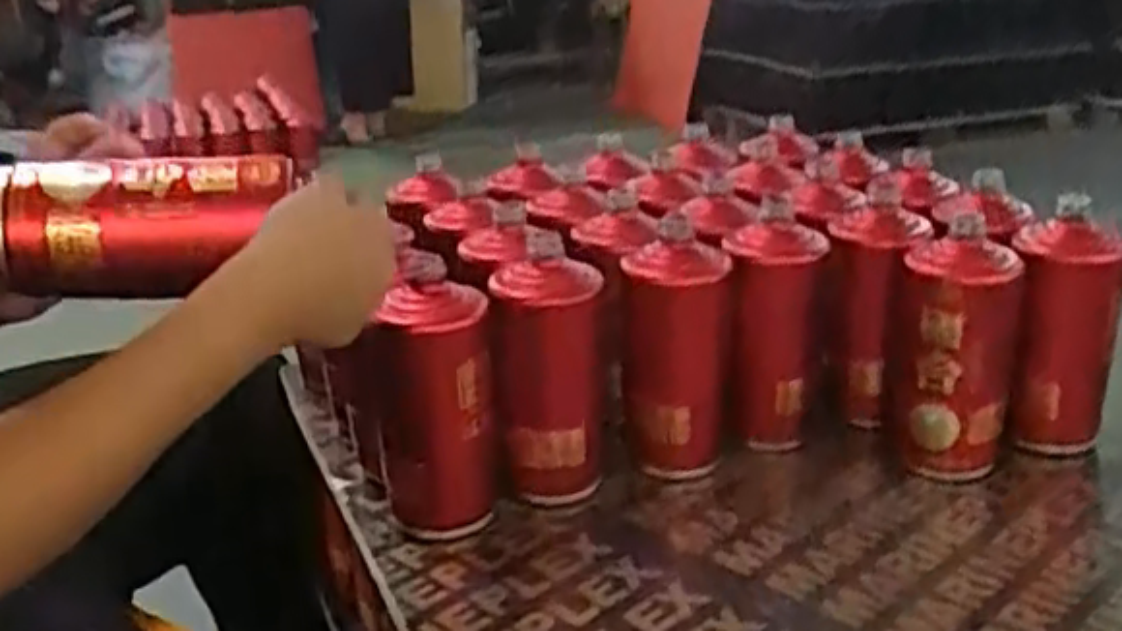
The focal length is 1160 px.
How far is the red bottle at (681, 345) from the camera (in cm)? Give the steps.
Opposite edges: (676, 210), (674, 480)
Real size ≈ 20.4 cm
Size in the image = √((676 − 674)² + (480 − 210)²) = 270 px
Distance from the camera = focal length × real size / size in the image = 1160 × 20.4 / 270 = 87.6 cm
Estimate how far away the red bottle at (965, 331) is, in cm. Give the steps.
Opposite edges: (970, 211), (940, 480)
Real size ≈ 20.2 cm
Size in the image = √((970 − 940)² + (480 − 211)²) = 271 px
Distance from the camera = focal length × real size / size in the image = 1160 × 20.2 / 271 = 86.5 cm
